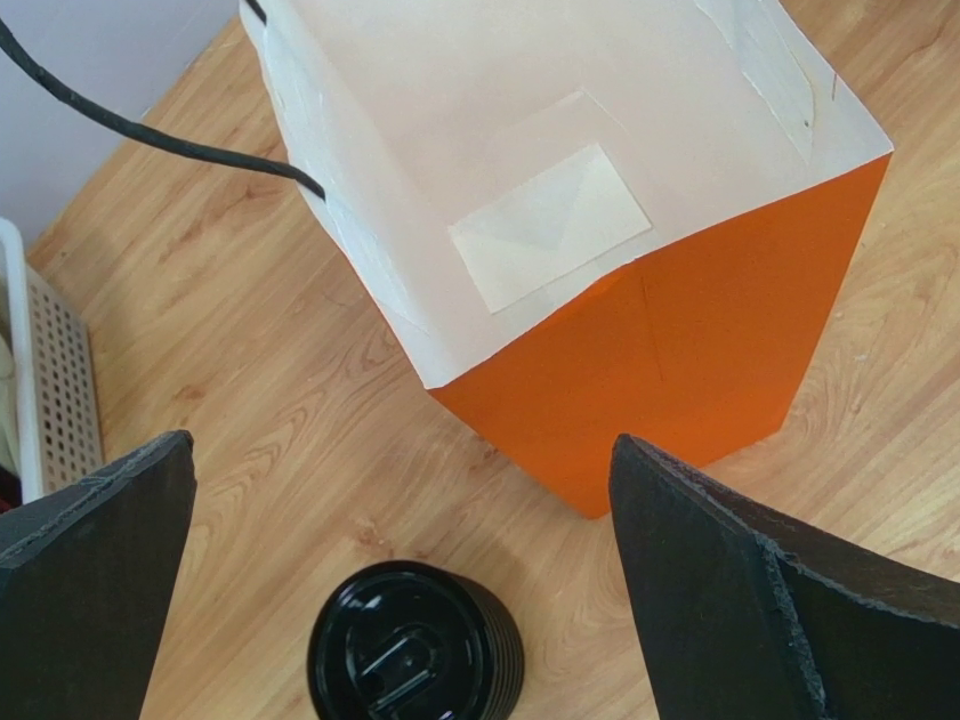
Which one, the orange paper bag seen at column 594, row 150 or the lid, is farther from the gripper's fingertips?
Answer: The orange paper bag
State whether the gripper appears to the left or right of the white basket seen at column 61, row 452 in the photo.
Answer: Right
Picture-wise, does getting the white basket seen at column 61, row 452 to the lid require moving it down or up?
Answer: Down
